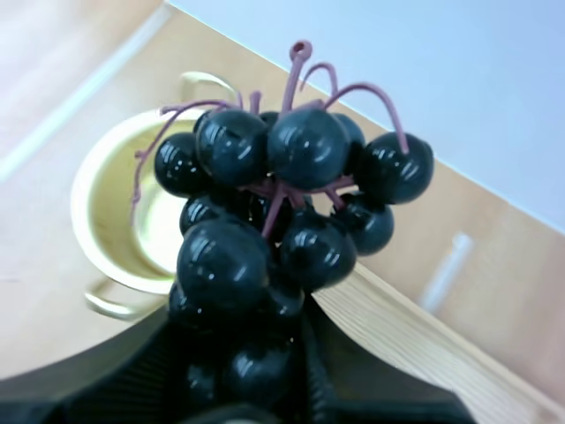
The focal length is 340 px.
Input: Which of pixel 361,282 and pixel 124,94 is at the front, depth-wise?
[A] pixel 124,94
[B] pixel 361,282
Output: B
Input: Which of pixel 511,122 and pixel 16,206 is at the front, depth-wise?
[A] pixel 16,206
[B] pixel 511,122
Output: B
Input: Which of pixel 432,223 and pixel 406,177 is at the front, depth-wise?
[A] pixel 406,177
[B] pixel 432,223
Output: A
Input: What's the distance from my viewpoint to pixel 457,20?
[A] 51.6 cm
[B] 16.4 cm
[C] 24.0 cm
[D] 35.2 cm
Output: C
